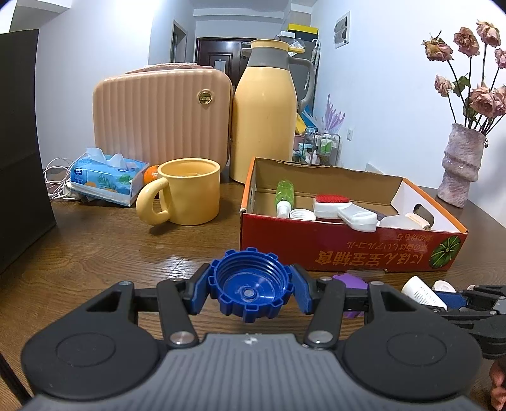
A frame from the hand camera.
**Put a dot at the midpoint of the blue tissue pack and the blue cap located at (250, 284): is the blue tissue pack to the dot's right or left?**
Left

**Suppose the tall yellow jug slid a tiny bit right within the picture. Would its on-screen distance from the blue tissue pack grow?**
Yes

